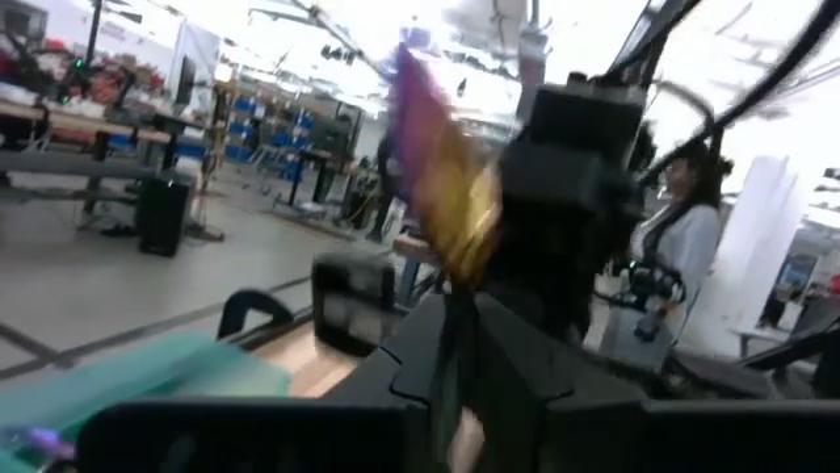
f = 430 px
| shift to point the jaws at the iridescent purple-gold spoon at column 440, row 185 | 0.6 cm to the left, then 3.6 cm up |
